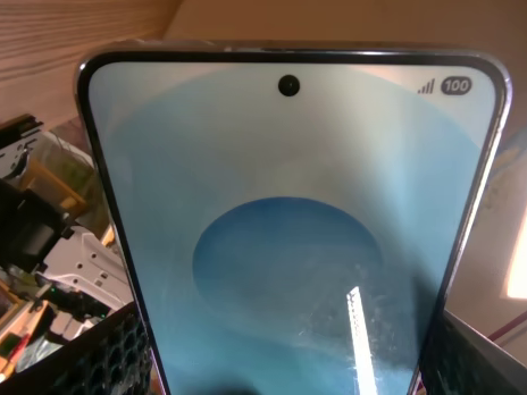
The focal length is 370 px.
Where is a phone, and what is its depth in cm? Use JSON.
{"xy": [293, 161], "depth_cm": 6.9}
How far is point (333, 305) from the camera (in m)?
0.087
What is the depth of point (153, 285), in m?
0.085
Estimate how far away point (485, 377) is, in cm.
6.4
